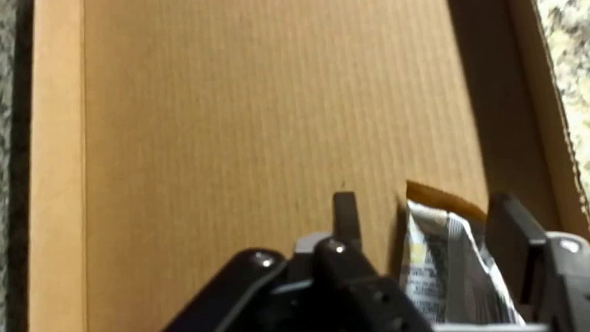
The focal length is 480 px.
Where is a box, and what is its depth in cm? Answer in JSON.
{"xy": [270, 73], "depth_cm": 32.9}
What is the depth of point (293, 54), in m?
0.328
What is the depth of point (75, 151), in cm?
35.4
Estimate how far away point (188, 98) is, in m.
0.344
